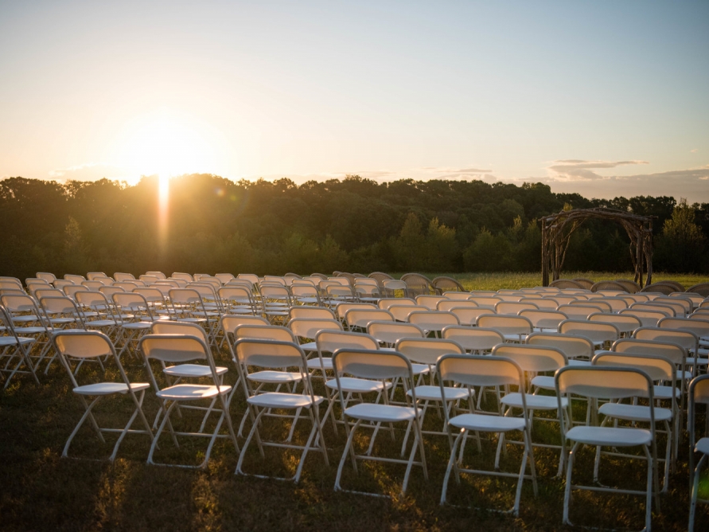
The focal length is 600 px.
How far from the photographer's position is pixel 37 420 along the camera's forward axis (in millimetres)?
5120

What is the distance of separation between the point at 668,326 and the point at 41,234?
128 feet

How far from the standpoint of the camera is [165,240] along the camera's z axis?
3060 centimetres

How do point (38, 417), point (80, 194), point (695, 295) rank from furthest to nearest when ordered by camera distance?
point (80, 194) > point (695, 295) > point (38, 417)

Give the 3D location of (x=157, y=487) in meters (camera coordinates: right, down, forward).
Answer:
(-1.24, 1.39, 3.77)

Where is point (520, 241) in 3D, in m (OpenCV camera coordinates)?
(13.32, -1.95, 48.81)

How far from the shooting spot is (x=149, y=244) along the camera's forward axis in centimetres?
3009

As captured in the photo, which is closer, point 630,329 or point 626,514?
point 626,514

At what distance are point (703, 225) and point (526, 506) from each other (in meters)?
57.1

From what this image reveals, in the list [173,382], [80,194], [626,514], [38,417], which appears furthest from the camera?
[80,194]

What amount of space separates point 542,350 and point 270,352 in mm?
1801

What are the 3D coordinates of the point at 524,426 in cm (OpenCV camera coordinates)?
(101, 95, 360)

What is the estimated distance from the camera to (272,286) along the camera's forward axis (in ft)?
31.0

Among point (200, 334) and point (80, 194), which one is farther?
point (80, 194)

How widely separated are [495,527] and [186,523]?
5.50ft

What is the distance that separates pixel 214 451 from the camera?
4.52 m

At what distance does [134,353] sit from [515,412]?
524 cm

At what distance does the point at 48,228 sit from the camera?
3868 centimetres

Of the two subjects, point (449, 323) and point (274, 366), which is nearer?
point (274, 366)

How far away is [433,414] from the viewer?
5.55m

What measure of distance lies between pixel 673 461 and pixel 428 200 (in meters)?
51.4

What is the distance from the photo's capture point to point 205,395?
4.24 m

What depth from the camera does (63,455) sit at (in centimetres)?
426
